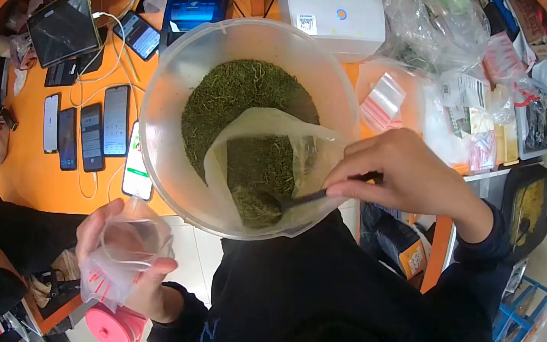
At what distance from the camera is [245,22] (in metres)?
0.228

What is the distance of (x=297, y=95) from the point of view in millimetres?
354

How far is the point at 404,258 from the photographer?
83.7cm

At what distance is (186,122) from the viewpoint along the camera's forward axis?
337 millimetres

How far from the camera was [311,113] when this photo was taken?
356 mm

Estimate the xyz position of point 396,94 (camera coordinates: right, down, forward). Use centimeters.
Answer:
(28.3, -16.7, 45.9)

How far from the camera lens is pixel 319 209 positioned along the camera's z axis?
0.784ft

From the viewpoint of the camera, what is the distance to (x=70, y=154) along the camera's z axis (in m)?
0.435

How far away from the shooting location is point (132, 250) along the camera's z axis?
15.9cm

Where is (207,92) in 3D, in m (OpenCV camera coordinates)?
(-0.099, -0.118, 0.332)

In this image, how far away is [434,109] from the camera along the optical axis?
1.445 ft
